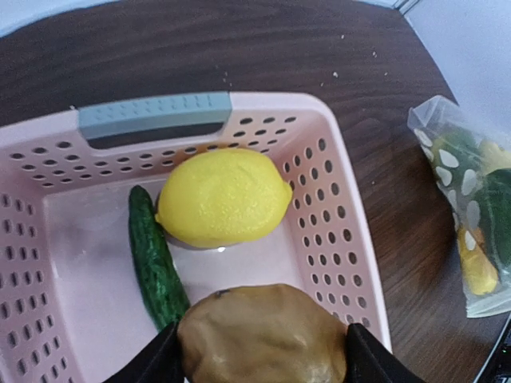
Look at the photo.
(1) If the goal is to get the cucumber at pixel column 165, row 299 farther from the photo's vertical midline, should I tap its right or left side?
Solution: Right.
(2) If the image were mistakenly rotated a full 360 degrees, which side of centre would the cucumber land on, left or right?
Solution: Left.
